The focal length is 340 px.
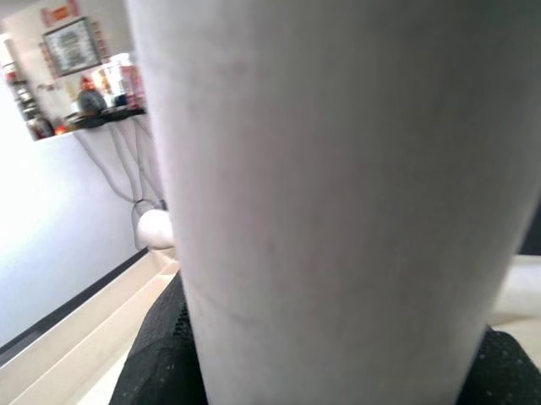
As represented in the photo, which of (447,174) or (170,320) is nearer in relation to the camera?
(447,174)

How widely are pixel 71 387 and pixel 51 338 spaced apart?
0.201 feet

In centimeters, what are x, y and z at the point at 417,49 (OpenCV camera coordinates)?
(1.6, -1.6, 3.6)

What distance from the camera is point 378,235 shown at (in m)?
0.044

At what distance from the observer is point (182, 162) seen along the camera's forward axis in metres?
0.050

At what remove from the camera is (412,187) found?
0.041m

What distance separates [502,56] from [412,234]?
2.2 cm

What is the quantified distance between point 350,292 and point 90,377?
0.286 m

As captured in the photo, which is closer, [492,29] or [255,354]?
[492,29]

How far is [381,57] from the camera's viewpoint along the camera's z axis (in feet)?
0.119

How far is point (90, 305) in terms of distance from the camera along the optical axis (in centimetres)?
32.8

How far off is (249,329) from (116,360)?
269mm

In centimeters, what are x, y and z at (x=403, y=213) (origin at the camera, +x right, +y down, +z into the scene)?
(1.7, 0.2, 4.2)

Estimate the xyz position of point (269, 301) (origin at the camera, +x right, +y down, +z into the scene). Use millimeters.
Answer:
(0, 15, 51)

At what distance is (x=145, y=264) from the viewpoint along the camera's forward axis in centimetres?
37.5

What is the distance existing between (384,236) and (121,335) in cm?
31.3

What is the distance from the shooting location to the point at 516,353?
63 millimetres

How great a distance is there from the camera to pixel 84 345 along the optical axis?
11.48 inches

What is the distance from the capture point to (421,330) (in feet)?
0.169

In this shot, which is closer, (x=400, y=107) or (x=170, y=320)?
(x=400, y=107)
